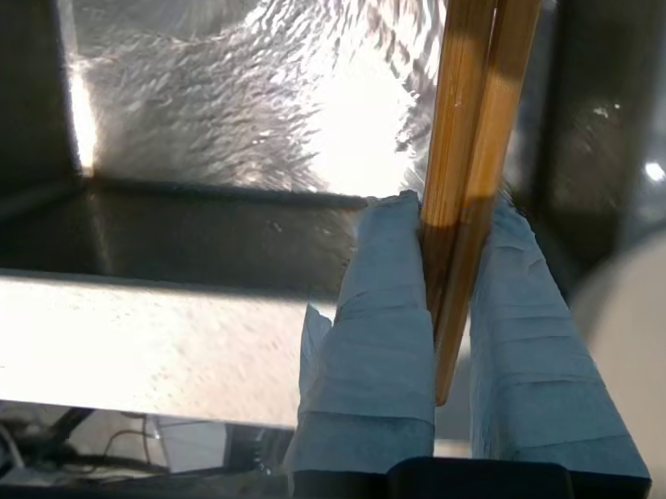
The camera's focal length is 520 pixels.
1. Relative to the camera, is pixel <115, 63> farther off than pixel <273, 243>?
yes
2. Who is nearer to the camera, pixel <306, 127> or pixel <589, 39>?
pixel <589, 39>
3. nearer the camera? pixel <265, 405> or pixel <24, 63>
pixel <265, 405>
4. Quick one: depth of pixel <314, 107>?
about 51.8 cm
